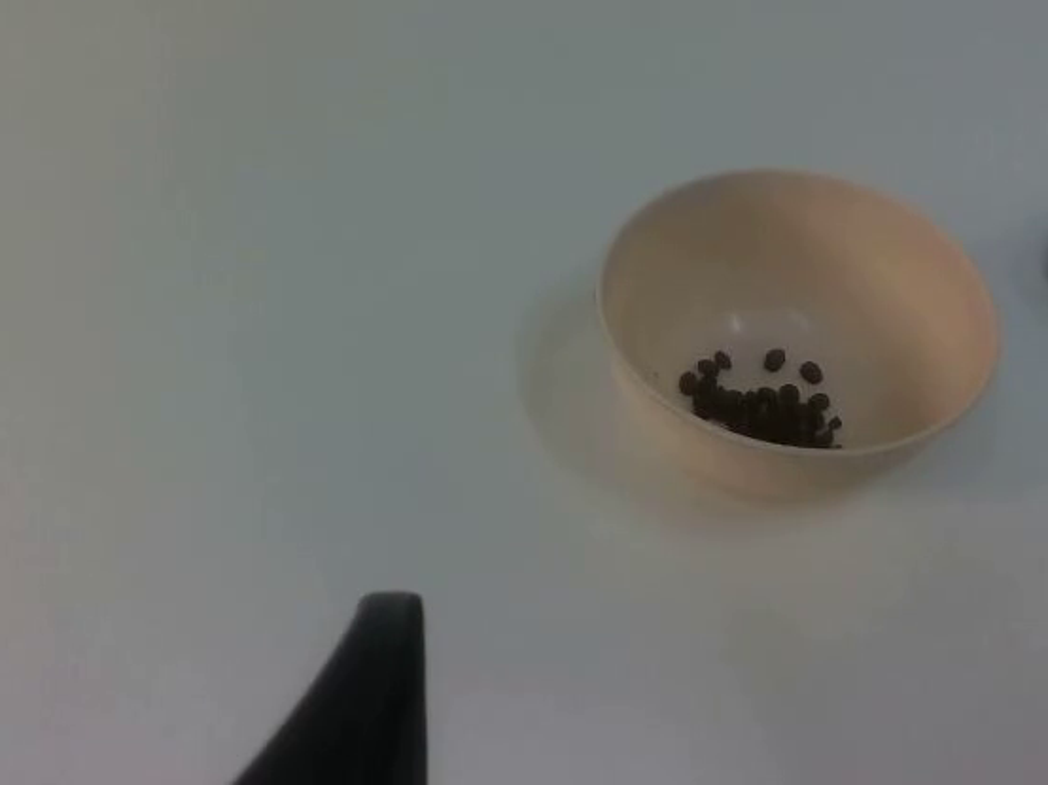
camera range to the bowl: 0.504 m
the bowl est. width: 0.145 m
